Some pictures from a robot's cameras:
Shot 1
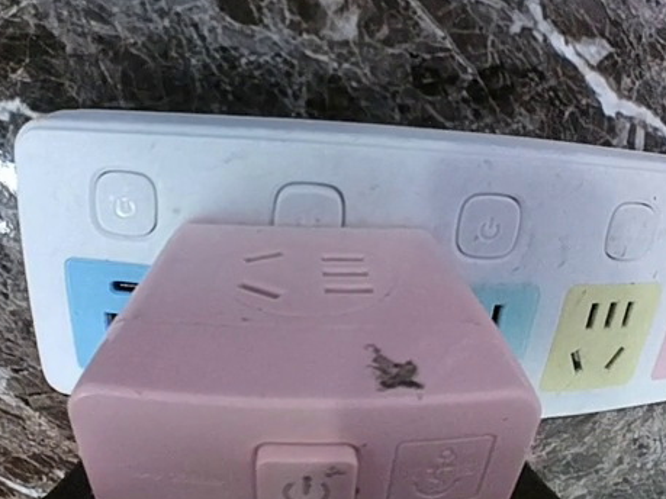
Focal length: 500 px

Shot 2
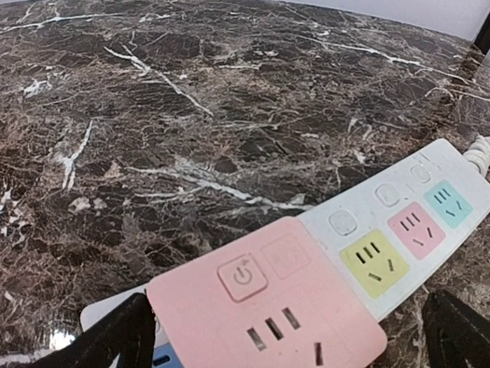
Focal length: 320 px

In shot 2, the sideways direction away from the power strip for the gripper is left.
